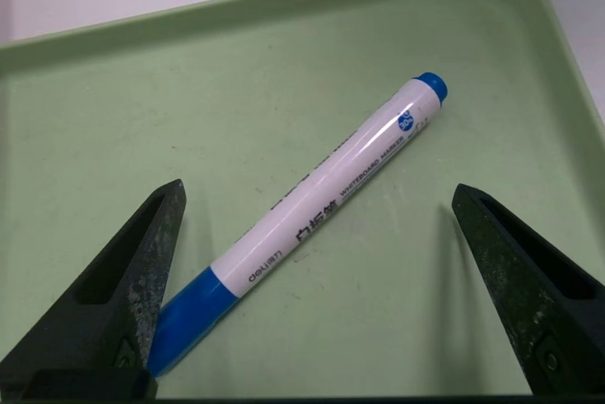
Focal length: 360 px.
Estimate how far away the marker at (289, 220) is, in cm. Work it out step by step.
True size ≈ 1.5 cm
Endpoints: (275, 205), (306, 237)
Size in the image = sqrt((306 - 275)^2 + (237 - 205)^2) = 45 px
Distance from the camera = focal length * true size / size in the image = 360 * 1.5 / 45 = 12.0 cm
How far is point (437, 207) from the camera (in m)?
0.133
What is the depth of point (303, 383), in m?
0.121
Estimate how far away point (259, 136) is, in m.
0.145
